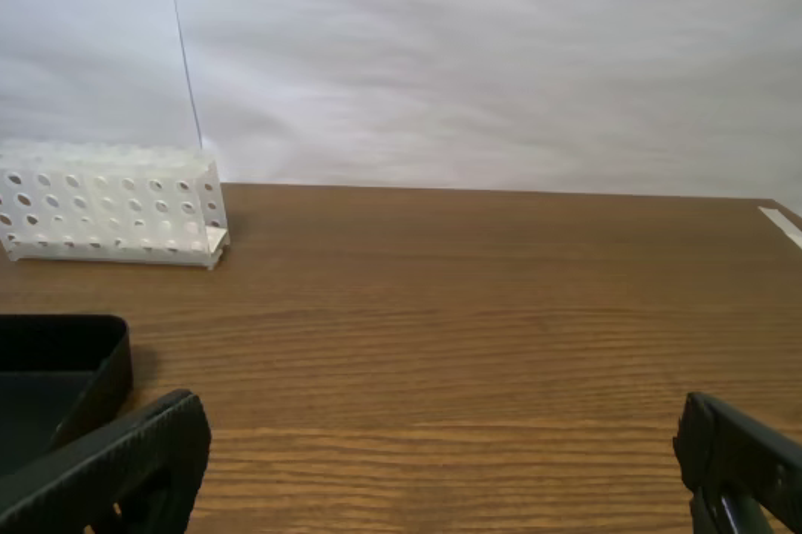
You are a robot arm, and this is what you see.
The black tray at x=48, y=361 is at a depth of 0.311 m.
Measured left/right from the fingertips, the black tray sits 0.266 m to the left.
